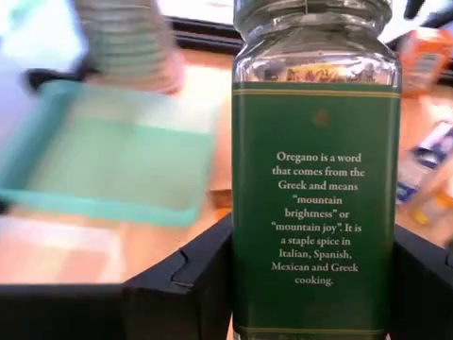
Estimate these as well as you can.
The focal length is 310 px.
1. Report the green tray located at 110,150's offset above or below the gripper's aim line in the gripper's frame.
7.2 cm down
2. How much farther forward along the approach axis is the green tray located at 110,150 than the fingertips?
Approx. 35.5 cm
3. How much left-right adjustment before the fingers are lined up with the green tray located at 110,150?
26.3 cm left
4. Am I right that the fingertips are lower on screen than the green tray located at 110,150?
Yes
